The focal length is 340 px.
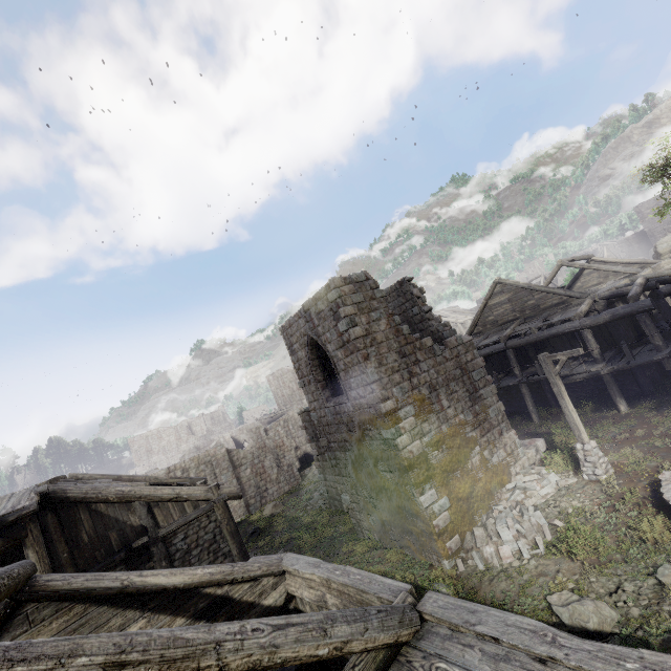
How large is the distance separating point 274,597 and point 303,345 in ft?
31.4

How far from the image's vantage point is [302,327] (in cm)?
1520

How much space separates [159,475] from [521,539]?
80.9 feet

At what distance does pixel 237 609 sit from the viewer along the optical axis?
24.1 ft

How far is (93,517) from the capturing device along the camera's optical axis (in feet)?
37.3

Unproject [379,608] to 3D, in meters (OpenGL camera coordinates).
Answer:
(0.59, -3.71, -4.56)

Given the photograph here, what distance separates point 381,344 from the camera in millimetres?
12570

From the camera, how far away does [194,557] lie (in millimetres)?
12391

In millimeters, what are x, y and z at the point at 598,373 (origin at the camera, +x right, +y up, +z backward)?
(13100, -1909, -16734)

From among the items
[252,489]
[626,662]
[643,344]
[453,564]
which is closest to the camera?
[626,662]

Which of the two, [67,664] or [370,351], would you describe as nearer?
[67,664]

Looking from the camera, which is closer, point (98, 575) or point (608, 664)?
point (608, 664)

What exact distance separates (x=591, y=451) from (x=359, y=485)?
8.98 m

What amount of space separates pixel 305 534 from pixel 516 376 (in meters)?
15.1

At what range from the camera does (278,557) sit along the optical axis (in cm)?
855

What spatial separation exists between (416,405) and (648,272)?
71.4ft

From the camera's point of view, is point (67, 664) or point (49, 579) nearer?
point (67, 664)

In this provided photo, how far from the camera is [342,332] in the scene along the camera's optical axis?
41.5ft

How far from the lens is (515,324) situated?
2145cm

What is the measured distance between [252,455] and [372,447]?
19837mm

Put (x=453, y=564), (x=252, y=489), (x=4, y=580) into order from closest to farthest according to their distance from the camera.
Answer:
(x=4, y=580) < (x=453, y=564) < (x=252, y=489)

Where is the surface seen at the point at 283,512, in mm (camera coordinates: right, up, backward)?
(-3758, -12794, -24297)

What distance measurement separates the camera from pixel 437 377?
13.4 m
